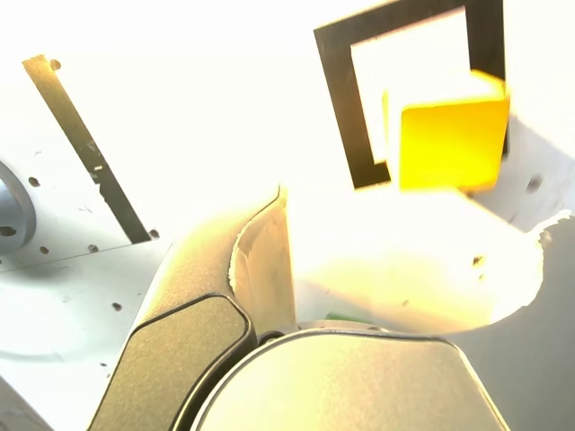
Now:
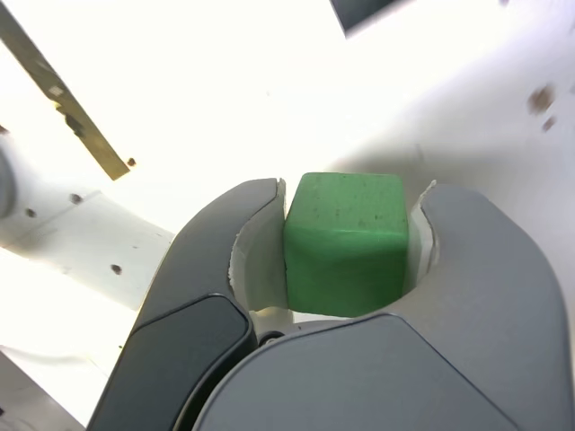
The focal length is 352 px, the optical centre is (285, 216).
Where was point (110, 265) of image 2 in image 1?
[111, 302]
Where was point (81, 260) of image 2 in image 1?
[84, 294]
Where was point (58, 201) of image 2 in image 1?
[75, 247]
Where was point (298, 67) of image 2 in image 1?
[312, 201]
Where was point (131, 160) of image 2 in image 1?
[154, 231]
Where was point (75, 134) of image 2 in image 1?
[105, 200]
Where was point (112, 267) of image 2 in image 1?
[113, 304]
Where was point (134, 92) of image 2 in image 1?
[170, 185]
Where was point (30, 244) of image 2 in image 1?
[37, 274]
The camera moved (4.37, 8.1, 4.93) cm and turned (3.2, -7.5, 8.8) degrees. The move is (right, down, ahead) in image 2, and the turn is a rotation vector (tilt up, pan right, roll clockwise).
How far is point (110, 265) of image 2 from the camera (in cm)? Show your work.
Same point in image 1: (111, 302)
Lens distortion: small
Corrected for the turn = (111, 302) rotated by (-3.2, 7.5, -8.8) degrees = (178, 340)
Shift in y = 340 - 265 = 75 px
Pixels from centre = 340 - 216 = 124 px
Depth = (focal length × move down - pixels from centre × move ahead) / shift = (352 × 8.1 - 124 × 4.93) / 75 = (2851.2 - 611.32) / 75 = 2239.88 / 75 = 29.9 cm
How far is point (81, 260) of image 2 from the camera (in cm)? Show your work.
Same point in image 1: (84, 294)
Lens distortion: small
Corrected for the turn = (84, 294) rotated by (-3.2, 7.5, -8.8) degrees = (153, 335)
Shift in y = 335 - 260 = 75 px
Pixels from centre = 335 - 216 = 119 px
Depth = (focal length × move down - pixels from centre × move ahead) / shift = (352 × 8.1 - 119 × 4.93) / 75 = (2851.2 - 586.67) / 75 = 2264.53 / 75 = 30.2 cm
